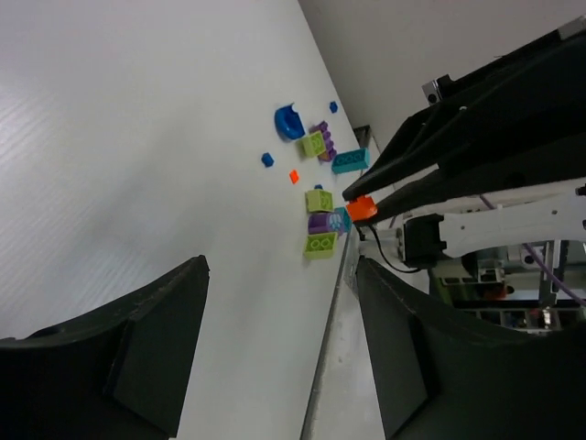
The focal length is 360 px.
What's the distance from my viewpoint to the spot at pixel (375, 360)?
0.12 metres
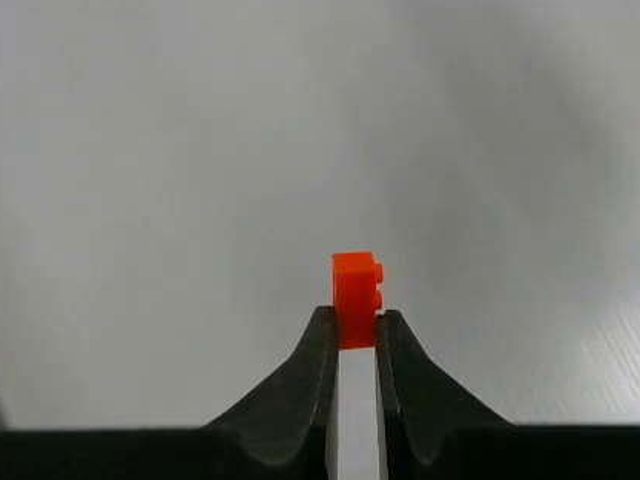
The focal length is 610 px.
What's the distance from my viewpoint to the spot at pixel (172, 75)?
0.34 metres
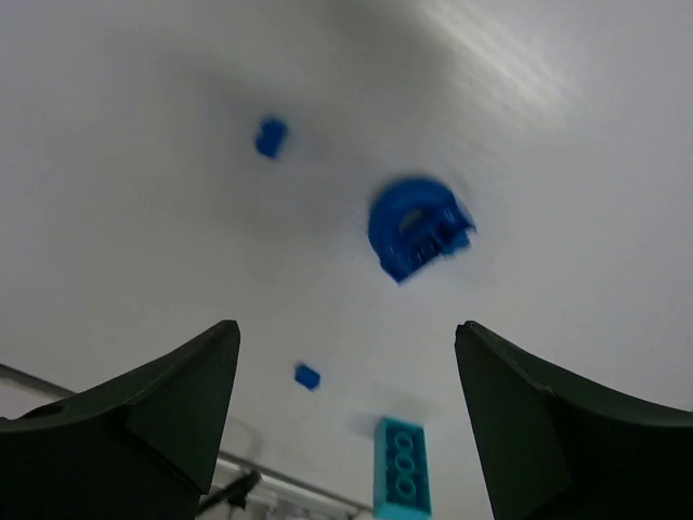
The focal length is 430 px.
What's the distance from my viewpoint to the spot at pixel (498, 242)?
0.22 metres
